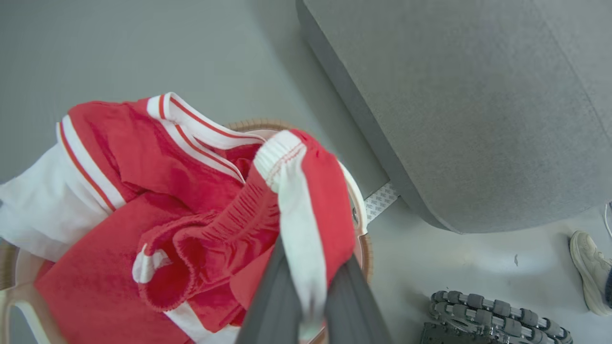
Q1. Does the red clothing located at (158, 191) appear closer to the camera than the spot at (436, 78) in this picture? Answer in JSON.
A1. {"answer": true}

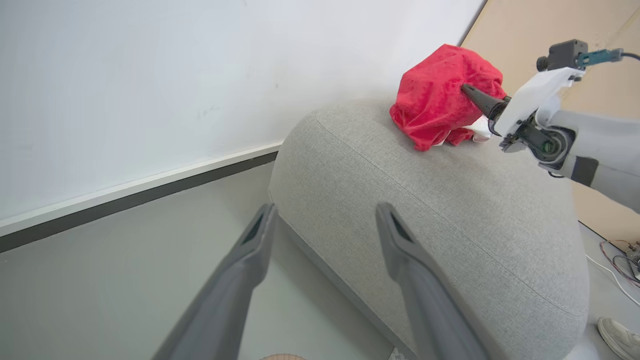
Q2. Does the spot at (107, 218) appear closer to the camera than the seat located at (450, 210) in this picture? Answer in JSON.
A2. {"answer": false}

